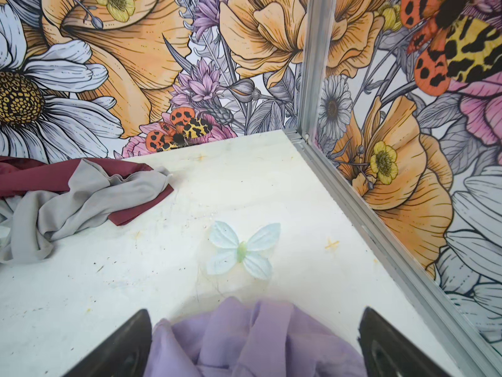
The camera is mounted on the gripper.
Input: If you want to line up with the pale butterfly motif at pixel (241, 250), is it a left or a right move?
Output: Measured against the claw, the pale butterfly motif at pixel (241, 250) lies left.
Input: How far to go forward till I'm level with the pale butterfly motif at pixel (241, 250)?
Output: The pale butterfly motif at pixel (241, 250) lies ahead of the gripper tips, along the gripper axis, by 16.7 cm.
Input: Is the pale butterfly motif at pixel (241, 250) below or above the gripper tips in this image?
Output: In the image, the pale butterfly motif at pixel (241, 250) is above the gripper tips.
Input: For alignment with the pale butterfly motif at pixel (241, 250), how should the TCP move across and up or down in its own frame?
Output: The alignment correction needed for the pale butterfly motif at pixel (241, 250) in the gripper's frame is 1.5 cm left and 10.0 cm down.
